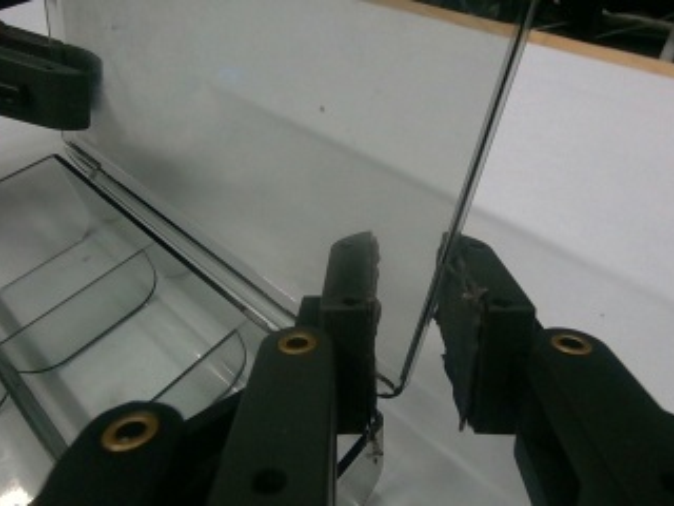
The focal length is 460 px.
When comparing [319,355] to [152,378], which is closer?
[319,355]

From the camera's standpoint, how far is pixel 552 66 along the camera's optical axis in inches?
12.03

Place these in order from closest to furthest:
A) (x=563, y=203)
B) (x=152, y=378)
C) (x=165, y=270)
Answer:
(x=152, y=378), (x=165, y=270), (x=563, y=203)

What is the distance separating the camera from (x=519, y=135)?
0.25m

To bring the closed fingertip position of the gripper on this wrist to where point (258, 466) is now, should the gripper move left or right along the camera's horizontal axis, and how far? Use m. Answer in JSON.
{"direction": "left", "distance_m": 0.023}

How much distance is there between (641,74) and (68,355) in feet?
1.18

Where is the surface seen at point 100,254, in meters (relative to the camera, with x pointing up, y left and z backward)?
(0.000, 0.110, -0.217)

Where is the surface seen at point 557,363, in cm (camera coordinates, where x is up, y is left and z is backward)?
(-1.6, -3.2, -6.4)

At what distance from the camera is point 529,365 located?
6.8cm

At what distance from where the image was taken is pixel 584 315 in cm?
17.2

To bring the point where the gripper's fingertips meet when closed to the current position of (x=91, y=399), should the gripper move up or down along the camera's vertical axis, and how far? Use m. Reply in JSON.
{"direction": "down", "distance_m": 0.044}

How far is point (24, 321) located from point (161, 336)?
0.06 metres

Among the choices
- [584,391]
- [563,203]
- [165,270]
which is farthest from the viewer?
[563,203]

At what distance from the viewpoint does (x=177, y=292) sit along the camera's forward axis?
0.20 m

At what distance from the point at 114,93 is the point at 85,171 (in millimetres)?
38

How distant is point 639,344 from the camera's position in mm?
161

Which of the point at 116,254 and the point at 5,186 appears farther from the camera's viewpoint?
the point at 116,254

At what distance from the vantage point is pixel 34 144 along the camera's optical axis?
29.3 cm

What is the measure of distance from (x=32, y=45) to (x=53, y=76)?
31 millimetres

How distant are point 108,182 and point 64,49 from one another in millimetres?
53

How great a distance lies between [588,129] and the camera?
0.25 metres

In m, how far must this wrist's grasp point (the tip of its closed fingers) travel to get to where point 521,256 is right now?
0.11

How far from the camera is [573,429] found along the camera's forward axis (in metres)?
0.05

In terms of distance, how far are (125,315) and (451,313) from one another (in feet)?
0.49

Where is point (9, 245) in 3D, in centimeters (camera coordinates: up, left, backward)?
(0.3, 13.9, -20.1)

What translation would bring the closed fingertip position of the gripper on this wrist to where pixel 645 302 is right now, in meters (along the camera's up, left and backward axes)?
(-0.011, -0.107, -0.061)
